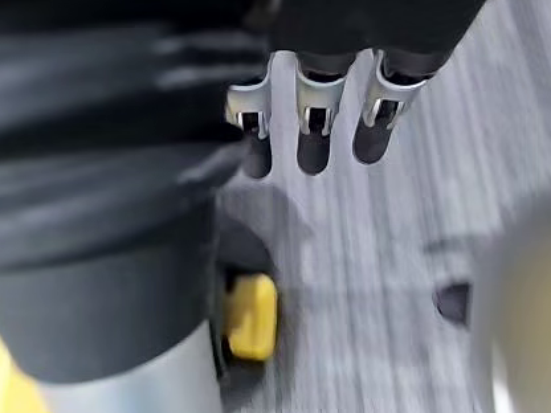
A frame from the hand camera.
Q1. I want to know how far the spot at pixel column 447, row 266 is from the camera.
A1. Around 575 mm.

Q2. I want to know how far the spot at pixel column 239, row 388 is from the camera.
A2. Around 575 mm.

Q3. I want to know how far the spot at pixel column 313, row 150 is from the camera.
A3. Around 172 mm.

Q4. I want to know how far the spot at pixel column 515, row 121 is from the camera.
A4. Around 586 mm.

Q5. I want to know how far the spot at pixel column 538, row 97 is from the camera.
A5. Around 582 mm.

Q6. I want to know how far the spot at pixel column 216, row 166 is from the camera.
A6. Around 56 mm.

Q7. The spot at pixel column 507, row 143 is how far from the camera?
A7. Around 582 mm.

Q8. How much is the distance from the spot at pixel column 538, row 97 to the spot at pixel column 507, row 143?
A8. Around 85 mm.

